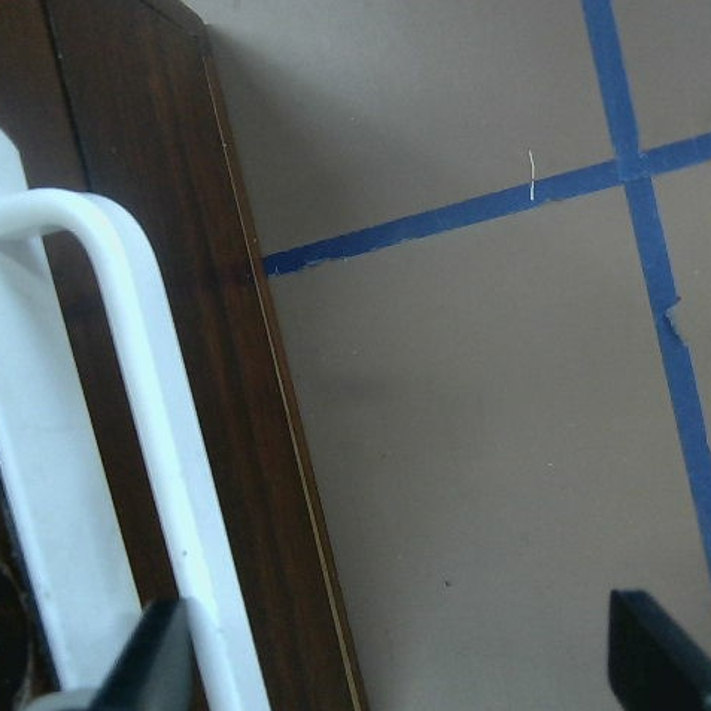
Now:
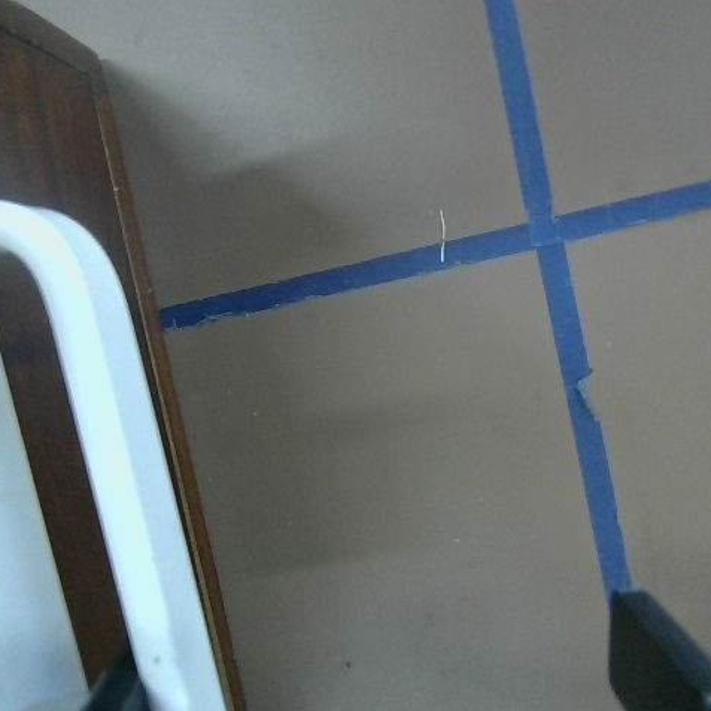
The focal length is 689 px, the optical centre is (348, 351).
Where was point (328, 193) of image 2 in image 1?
[421, 139]
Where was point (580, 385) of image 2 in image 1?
[668, 313]
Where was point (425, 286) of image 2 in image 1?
[516, 224]
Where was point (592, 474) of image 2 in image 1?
[681, 398]
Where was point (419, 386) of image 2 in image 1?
[511, 320]
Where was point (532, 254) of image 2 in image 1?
[620, 189]
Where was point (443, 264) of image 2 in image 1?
[533, 202]
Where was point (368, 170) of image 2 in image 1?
[459, 116]
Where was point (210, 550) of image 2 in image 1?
[315, 480]
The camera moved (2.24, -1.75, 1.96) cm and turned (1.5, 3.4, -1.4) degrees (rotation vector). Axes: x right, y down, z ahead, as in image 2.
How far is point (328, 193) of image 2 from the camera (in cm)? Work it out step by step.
Match in image 1: (421, 139)
Lens distortion: small
With the camera's turn undone = (421, 139) rotated by (-1.5, -3.4, 1.4) degrees = (384, 161)
Shift in x = 384 − 328 = 56 px
Pixels from centre = 384 − 348 = 36 px
Depth = (focal length × move right − pixels from centre × move ahead) / shift = (689 × 2.24 − 36 × 1.96) / 56 = (1543.36 − 70.56) / 56 = 1472.8 / 56 = 26.3 cm
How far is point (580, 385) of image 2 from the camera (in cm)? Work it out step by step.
Match in image 1: (668, 313)
Lens distortion: small
With the camera's turn undone = (668, 313) rotated by (-1.5, -3.4, 1.4) degrees = (620, 339)
Shift in y = 339 − 385 = -46 px
Pixels from centre = 339 − 351 = -12 px
Depth = (focal length × move down − pixels from centre × move ahead) / shift = (689 × (-1.75) − (-12) × 1.96) / (-46) = (-1205.75 − (-23.52)) / (-46) = -1182.23 / (-46) = 25.7 cm
